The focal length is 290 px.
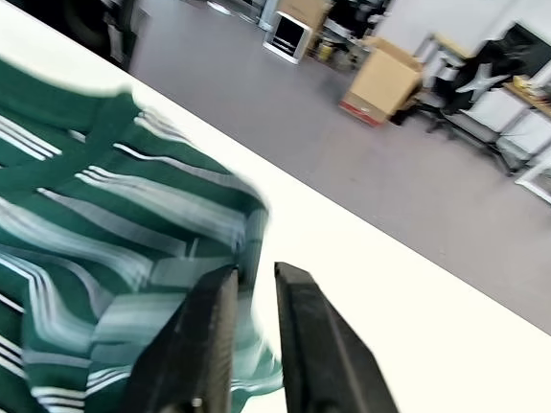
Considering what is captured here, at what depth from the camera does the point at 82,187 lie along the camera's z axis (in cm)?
19.3

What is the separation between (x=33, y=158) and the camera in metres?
0.194

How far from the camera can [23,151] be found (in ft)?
0.638

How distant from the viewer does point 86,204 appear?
18.5 cm

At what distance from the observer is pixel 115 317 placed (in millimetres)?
147

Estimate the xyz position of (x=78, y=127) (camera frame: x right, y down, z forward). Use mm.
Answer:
(-147, -58, 220)

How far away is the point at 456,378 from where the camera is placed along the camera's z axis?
224mm

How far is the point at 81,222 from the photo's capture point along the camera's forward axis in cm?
17.7

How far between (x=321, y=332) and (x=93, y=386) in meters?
0.130

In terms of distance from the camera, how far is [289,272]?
8.2cm

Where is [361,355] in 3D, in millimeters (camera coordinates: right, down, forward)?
(18, 32, 59)
